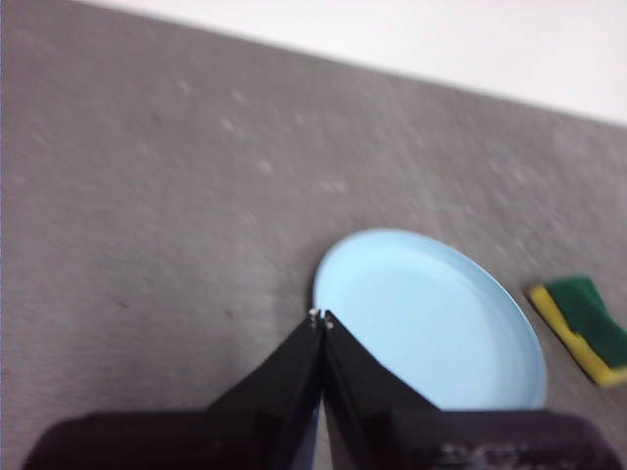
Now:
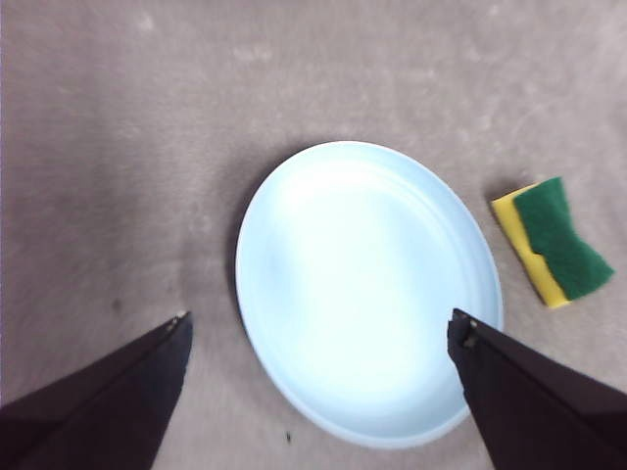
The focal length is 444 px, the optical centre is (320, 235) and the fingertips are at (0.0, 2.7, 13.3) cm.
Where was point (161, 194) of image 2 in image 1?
[264, 255]
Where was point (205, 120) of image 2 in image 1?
[298, 218]
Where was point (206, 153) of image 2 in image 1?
[296, 235]
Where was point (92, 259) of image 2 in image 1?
[216, 285]
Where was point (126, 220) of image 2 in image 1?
[240, 267]
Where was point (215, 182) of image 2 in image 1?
[301, 252]
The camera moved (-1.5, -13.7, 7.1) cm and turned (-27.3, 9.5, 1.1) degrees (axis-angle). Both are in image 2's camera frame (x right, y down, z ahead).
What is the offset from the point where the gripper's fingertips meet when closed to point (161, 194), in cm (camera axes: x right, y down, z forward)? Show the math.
Match in image 1: (264, 255)
Lens distortion: small
With the camera's turn undone = (264, 255) rotated by (27.3, -9.5, -1.1) degrees = (174, 28)
Parallax in y = 28 − 194 = -166 px
Pixels from centre = 28 − 235 = -207 px
Depth = (focal length × move down − pixels from centre × move ahead) ÷ parallax = (444 × (-13.7) − (-207) × 7.1) ÷ (-166) = (-6082.8 − (-1469.7)) ÷ (-166) = -4613.1 ÷ (-166) = 27.8 cm
Right of the camera = (x − centre x) × depth ÷ focal length = (161 − 320) × 27.8 ÷ 444 = -10.0 cm
Down from the camera = (y − centre y) × depth ÷ focal length = (194 − 235) × 27.8 ÷ 444 = -2.6 cm
From the fingertips = (right, down, depth) − fingertips = (-10.0, -2.6, 27.8) − (0.0, 2.7, 13.3) = (-10.0, -5.3, 14.5) cm
Between the fingers? no
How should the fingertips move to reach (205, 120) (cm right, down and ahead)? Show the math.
Match in image 1: (298, 218)
Lens distortion: small
With the camera's turn undone = (298, 218) rotated by (27.3, -9.5, -1.1) degrees = (210, -19)
Parallax in y = -19 − 120 = -139 px
Pixels from centre = -19 − 235 = -254 px
Depth = (focal length × move down − pixels from centre × move ahead) ÷ parallax = (444 × (-13.7) − (-254) × 7.1) ÷ (-139) = (-6082.8 − (-1803.4)) ÷ (-139) = -4279.4 ÷ (-139) = 30.8 cm
Right of the camera = (x − centre x) × depth ÷ focal length = (205 − 320) × 30.8 ÷ 444 = -8.0 cm
Down from the camera = (y − centre y) × depth ÷ focal length = (120 − 235) × 30.8 ÷ 444 = -8.0 cm
From the fingertips = (right, down, depth) − fingertips = (-8.0, -8.0, 30.8) − (0.0, 2.7, 13.3) = (-8.0, -10.7, 17.5) cm
Between the fingers? no
